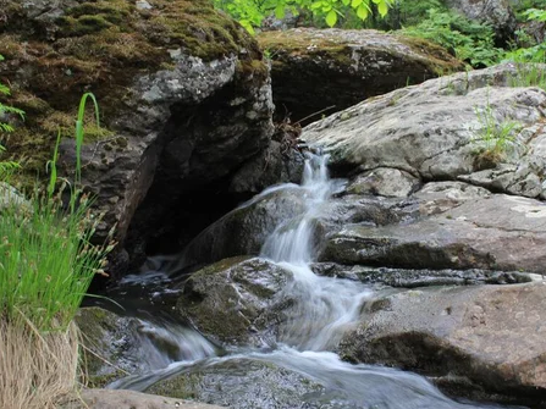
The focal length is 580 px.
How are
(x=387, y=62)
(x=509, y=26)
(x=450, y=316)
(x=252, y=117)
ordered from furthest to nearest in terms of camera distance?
(x=509, y=26) → (x=387, y=62) → (x=252, y=117) → (x=450, y=316)

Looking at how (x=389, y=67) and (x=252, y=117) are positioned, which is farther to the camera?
(x=389, y=67)

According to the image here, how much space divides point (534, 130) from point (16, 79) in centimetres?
564

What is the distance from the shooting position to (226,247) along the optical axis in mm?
6597

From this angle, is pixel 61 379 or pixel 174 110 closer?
pixel 61 379

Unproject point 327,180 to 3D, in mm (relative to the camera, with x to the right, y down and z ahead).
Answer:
(708, -314, 7432)

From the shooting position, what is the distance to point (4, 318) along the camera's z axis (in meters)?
2.49

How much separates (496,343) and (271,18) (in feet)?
47.3

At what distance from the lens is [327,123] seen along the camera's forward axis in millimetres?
9307

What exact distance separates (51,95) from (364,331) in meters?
3.22

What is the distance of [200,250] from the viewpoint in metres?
6.89

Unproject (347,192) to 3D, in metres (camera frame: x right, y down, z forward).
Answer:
(0.88, -0.14, 6.80)

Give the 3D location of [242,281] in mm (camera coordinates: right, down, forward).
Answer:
(-261, 664, 5040)

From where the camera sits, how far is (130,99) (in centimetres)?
509

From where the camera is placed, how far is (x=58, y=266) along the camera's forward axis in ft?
8.38

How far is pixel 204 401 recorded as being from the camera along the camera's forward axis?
3.64 meters

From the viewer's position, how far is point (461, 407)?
363 cm

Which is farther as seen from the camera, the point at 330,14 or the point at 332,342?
the point at 330,14

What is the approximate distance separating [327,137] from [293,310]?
4.05 metres

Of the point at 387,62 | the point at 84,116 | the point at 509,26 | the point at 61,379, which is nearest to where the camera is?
the point at 61,379

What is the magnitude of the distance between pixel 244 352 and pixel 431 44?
836 cm

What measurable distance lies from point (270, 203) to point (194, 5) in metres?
2.27

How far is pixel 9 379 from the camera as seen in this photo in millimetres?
2388
